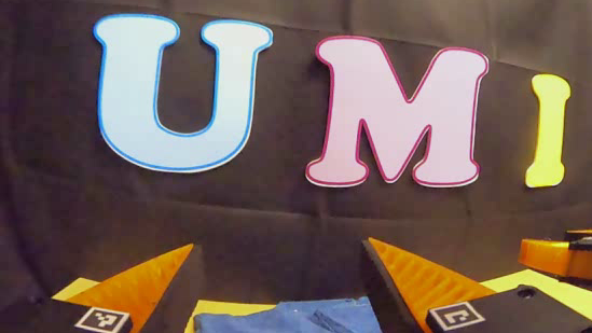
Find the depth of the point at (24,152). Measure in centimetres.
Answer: 55.8 cm
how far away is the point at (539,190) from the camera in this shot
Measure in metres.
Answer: 0.693 m
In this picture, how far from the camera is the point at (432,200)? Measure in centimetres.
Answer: 65.7 cm
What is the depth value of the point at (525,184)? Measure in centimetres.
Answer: 68.3 cm
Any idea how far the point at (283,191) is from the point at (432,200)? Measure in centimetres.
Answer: 30.1 cm
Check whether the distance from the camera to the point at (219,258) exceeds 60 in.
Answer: no
